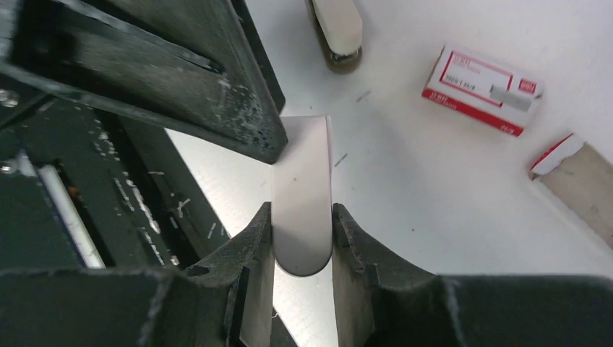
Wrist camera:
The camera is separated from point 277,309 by 8.2 in.
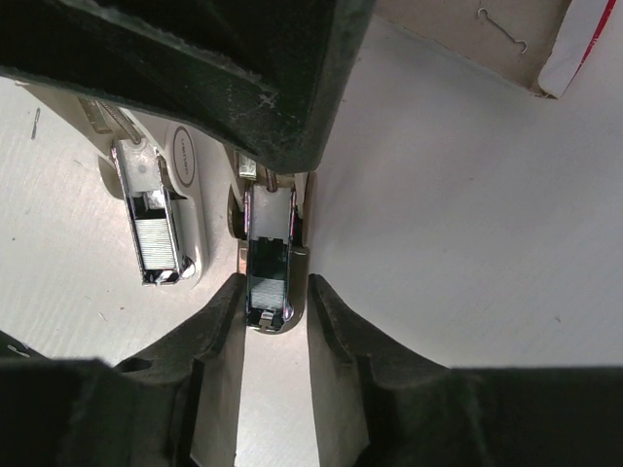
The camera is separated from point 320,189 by 6.2 in.
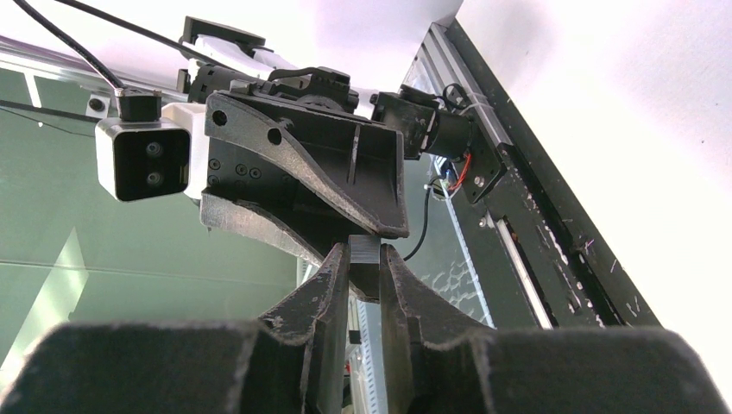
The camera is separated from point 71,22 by 26.0 in.
